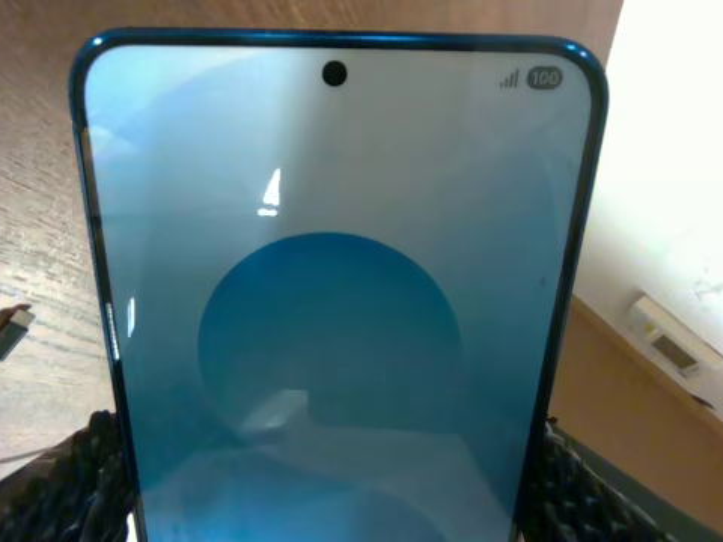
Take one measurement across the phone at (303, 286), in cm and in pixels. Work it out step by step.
True size ~ 7.6 cm
Opposite edges: (98, 284), (570, 290)
Apparent size = sqrt((570 - 98)**2 + (290 - 284)**2) = 472 px
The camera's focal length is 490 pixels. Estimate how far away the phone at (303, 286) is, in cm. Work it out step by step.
Depth = focal length * true size / apparent size = 490 * 7.6 / 472 = 7.9 cm
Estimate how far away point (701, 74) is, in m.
0.344
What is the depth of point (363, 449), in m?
0.090
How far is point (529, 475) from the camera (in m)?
0.090
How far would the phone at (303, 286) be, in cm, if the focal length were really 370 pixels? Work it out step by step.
Depth = focal length * true size / apparent size = 370 * 7.6 / 472 = 6.0 cm
